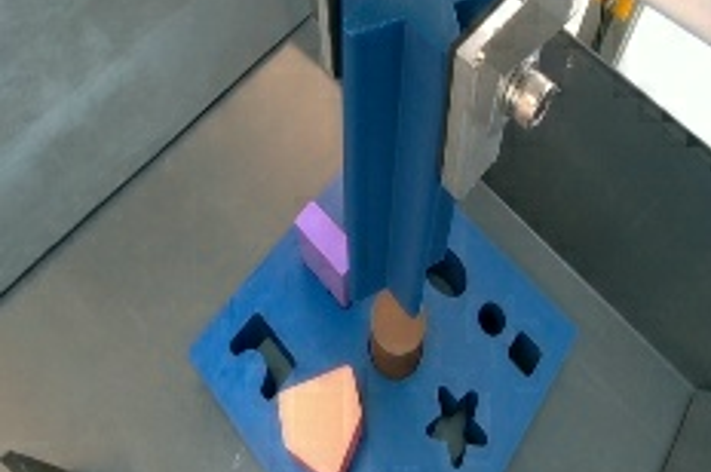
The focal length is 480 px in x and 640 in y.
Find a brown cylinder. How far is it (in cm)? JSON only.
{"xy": [396, 335], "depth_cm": 34.0}
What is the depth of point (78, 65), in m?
0.469
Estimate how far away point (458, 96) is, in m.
0.112
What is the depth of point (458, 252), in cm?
42.1
